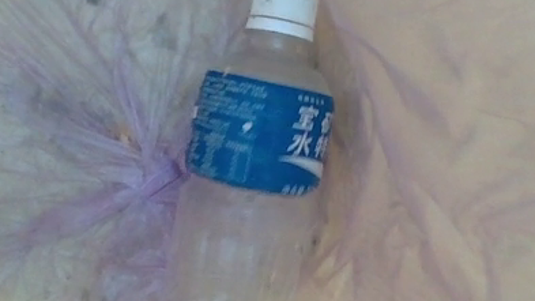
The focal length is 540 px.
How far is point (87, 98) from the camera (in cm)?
26.5
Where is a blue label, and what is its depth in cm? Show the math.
Location: (260, 134)
Endpoints: (193, 121), (326, 149)
Size in pixels = √((326 - 193)² + (149 - 121)²) = 136 px
Actual size ≈ 5.9 cm
Distance from the camera = focal length · actual size / size in pixels = 540 · 5.9 / 136 = 23.4 cm
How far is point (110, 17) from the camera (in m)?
0.263
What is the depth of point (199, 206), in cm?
23.2
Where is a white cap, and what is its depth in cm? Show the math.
Location: (285, 8)
Endpoints: (252, 4), (315, 16)
Size in pixels = √((315 - 252)² + (16 - 4)²) = 64 px
Actual size ≈ 2.8 cm
Distance from the camera = focal length · actual size / size in pixels = 540 · 2.8 / 64 = 23.6 cm
